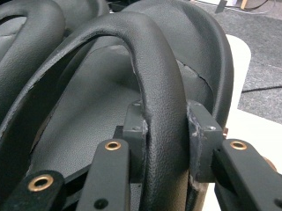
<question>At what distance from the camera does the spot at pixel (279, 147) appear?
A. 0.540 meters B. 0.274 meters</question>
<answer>B. 0.274 meters</answer>
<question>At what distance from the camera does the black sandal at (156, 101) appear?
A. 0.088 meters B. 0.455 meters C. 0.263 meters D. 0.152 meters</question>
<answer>A. 0.088 meters</answer>
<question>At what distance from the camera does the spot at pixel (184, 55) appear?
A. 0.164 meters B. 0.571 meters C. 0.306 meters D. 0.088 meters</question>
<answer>A. 0.164 meters</answer>
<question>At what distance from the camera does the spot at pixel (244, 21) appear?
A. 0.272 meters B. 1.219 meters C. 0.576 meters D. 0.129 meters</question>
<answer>B. 1.219 meters</answer>
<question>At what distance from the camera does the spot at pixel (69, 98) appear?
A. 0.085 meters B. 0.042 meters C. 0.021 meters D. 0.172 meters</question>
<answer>D. 0.172 meters</answer>
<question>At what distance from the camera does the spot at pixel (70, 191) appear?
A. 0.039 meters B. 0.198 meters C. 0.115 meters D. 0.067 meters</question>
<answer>D. 0.067 meters</answer>
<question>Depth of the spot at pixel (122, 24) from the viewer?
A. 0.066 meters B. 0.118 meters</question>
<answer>B. 0.118 meters</answer>
